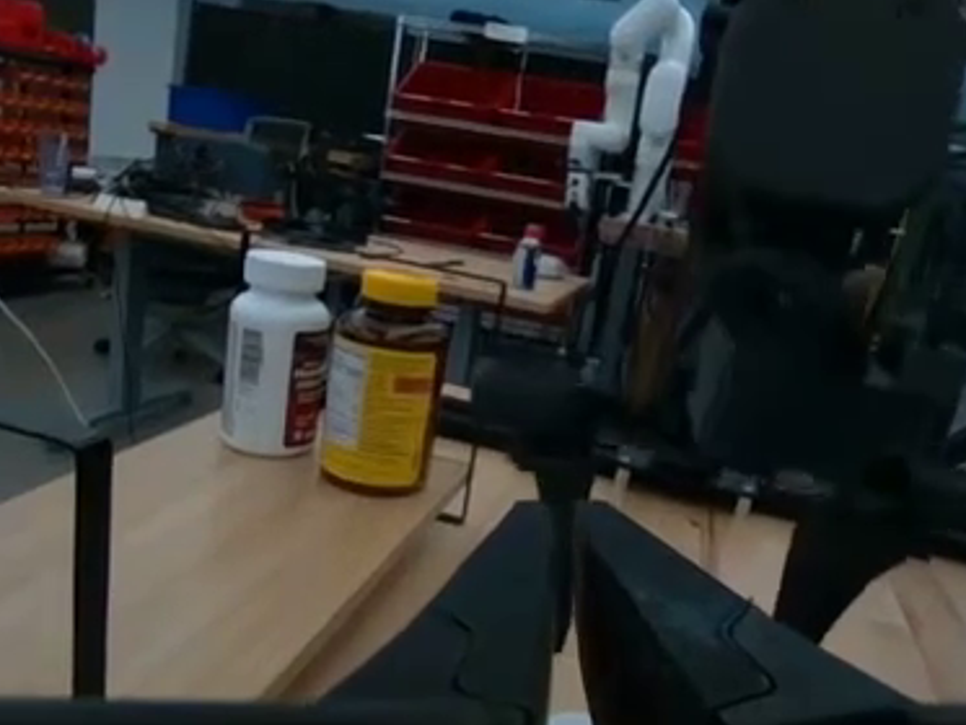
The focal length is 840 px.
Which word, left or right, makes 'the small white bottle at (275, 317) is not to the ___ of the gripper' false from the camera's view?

Left

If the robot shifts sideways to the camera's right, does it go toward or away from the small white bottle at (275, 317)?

Away from

